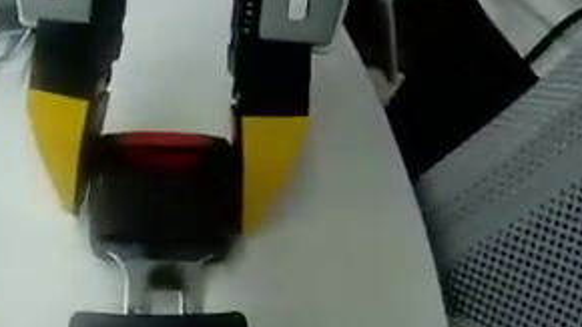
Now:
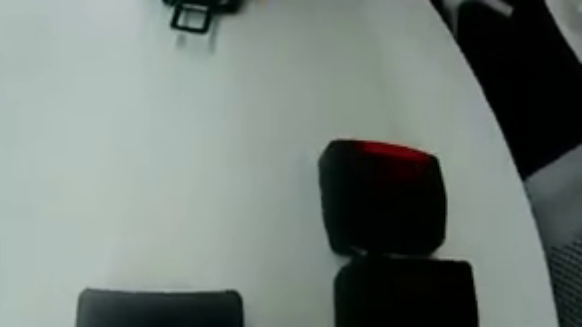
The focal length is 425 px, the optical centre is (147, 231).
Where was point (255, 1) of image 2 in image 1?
hidden
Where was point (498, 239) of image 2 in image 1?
[364, 257]
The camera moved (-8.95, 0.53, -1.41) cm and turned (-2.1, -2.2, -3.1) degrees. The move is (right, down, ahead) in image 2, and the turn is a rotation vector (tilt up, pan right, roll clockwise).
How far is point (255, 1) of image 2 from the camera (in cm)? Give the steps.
In image 1: hidden, so can't triangulate
Estimated depth ~ 24.1 cm
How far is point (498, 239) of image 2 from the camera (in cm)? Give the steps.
In image 1: (364, 257)
Lens distortion: too large to triangulate
Estimated depth ~ 16.3 cm
